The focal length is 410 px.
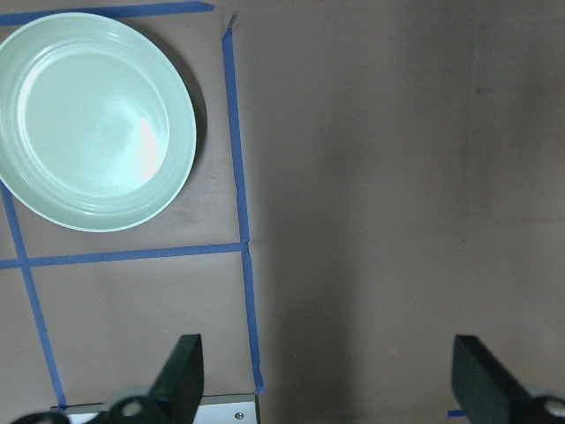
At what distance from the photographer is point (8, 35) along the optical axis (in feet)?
1.225

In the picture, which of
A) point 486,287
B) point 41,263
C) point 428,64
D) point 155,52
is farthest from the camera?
point 486,287

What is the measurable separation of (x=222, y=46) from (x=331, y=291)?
285 millimetres

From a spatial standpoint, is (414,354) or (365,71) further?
(414,354)

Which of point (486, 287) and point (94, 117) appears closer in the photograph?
point (94, 117)

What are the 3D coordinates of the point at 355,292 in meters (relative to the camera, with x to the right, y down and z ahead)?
(0.075, 0.094, 0.476)

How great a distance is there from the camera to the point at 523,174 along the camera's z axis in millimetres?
444

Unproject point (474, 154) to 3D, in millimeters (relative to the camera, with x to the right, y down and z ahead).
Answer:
(193, -60, 432)

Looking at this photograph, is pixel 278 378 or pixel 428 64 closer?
pixel 428 64

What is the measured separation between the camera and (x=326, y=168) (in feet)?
1.403

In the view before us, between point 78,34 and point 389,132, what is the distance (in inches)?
12.07

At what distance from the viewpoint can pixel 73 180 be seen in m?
0.413

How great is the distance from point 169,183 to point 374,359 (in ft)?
1.056

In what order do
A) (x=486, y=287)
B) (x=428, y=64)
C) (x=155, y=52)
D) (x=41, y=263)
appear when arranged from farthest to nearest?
1. (x=486, y=287)
2. (x=41, y=263)
3. (x=428, y=64)
4. (x=155, y=52)

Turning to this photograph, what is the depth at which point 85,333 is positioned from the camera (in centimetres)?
47.4

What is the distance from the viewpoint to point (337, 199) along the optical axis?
439mm

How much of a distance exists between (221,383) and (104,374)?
140 mm

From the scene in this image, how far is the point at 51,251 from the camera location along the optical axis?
0.439 metres

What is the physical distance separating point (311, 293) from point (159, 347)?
19.1 cm

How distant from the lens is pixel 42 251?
0.439 metres

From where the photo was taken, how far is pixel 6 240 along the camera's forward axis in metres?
0.433

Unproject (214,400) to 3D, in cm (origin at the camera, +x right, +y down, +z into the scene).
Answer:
(-9.2, 23.2, 50.5)

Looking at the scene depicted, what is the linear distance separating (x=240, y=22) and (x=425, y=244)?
0.987 feet
